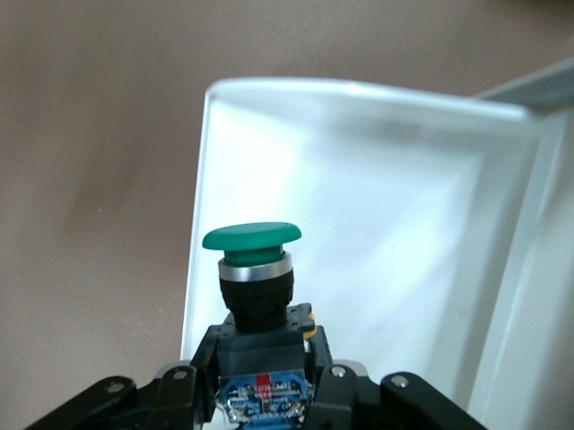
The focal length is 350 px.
How far does the camera sit from the button? Use centimeters. It may not be in the frame, in which case answer 'N/A'.
roughly 12.2 cm
